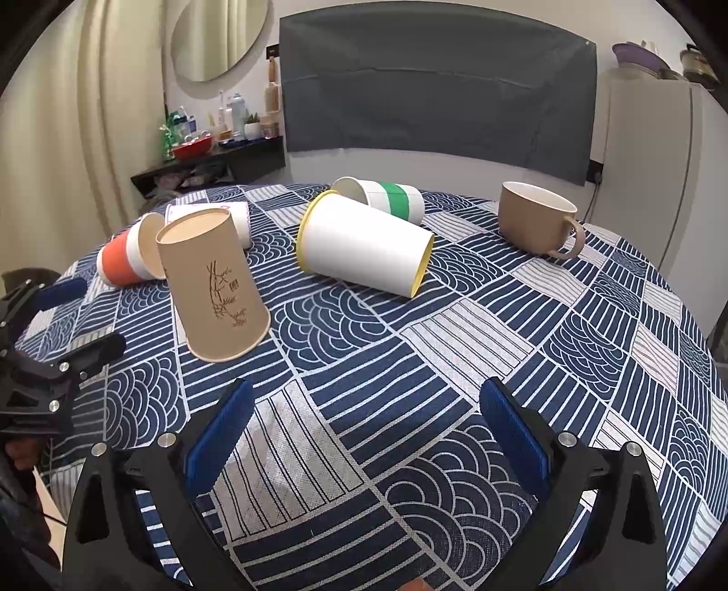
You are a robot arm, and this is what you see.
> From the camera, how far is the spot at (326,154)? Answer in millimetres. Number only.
964
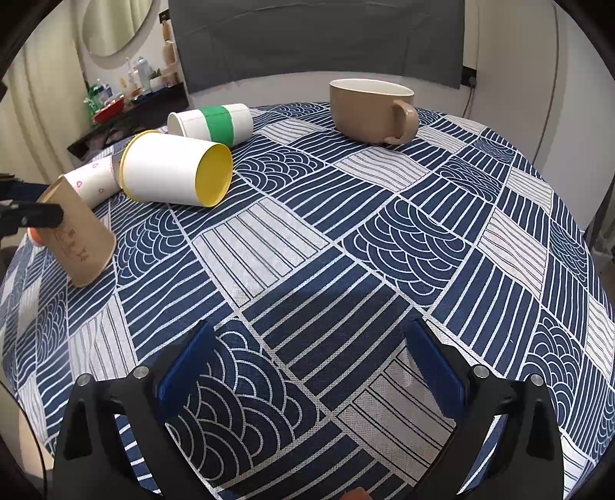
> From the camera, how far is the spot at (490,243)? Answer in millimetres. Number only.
147
